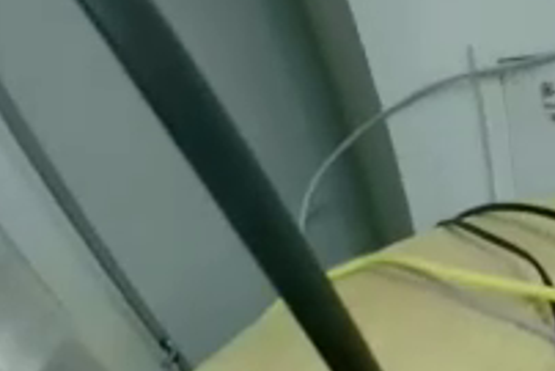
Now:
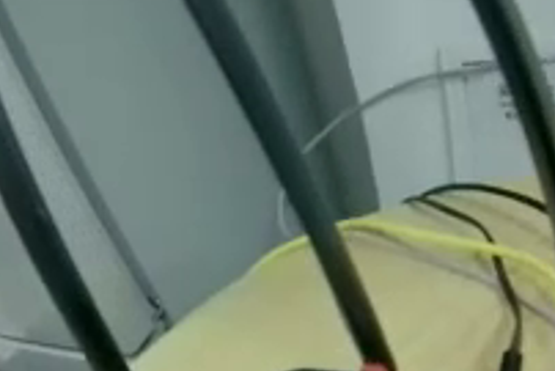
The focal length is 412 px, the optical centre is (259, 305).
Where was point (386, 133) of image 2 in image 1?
[415, 143]
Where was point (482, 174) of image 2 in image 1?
[526, 191]
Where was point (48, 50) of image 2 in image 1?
[29, 81]
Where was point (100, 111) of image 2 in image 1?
[94, 142]
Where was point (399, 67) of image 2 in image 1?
[427, 66]
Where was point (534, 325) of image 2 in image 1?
out of view
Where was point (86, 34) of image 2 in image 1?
[73, 58]
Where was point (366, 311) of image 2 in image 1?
out of view
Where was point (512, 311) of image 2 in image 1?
out of view
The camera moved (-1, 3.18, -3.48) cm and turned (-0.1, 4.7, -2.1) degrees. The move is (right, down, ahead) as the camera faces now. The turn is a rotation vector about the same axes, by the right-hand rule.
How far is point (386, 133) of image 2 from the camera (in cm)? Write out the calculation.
Same point in image 1: (415, 143)
Lens distortion: too large to triangulate
Depth by eye ≈ 41.9 cm
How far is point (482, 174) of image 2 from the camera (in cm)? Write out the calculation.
Same point in image 1: (526, 191)
Lens distortion: too large to triangulate
Depth by eye ≈ 37.4 cm
